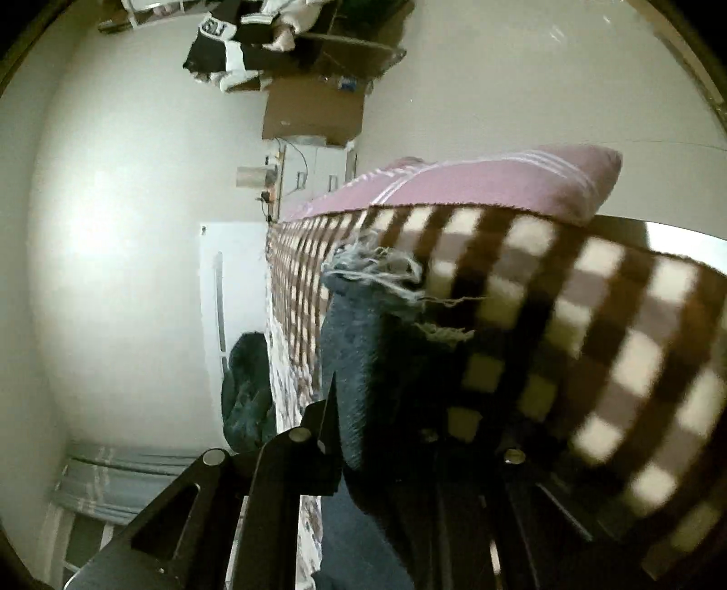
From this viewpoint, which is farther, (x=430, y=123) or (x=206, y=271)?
(x=206, y=271)

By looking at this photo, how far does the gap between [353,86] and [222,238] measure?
121.4 cm

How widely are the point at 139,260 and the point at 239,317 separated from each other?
0.852 meters

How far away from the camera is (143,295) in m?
1.482

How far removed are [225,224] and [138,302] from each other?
2.791 feet

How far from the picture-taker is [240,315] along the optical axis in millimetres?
1686

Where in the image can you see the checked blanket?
(591, 341)

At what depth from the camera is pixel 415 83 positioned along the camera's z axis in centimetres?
88.3

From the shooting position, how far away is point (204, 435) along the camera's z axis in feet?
5.857

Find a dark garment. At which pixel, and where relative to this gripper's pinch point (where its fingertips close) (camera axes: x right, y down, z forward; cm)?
(248, 390), offset (-63.4, 43.4, 127.0)

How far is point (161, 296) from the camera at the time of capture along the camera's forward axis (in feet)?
5.020

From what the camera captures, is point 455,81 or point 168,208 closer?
point 455,81

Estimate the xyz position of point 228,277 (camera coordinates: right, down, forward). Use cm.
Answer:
(-84.9, -17.4, 161.9)

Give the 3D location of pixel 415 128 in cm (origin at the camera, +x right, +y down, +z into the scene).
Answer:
(20.4, -69.6, 93.0)

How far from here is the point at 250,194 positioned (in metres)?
1.601

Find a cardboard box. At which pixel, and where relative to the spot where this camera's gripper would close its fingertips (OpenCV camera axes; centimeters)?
(314, 114), offset (-27.5, -110.1, 114.7)

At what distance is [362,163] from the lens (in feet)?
4.721

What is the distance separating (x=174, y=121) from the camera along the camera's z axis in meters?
1.292

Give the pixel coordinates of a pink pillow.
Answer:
[477, 182]

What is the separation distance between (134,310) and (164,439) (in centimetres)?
108.5

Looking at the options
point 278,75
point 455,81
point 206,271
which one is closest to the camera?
point 455,81
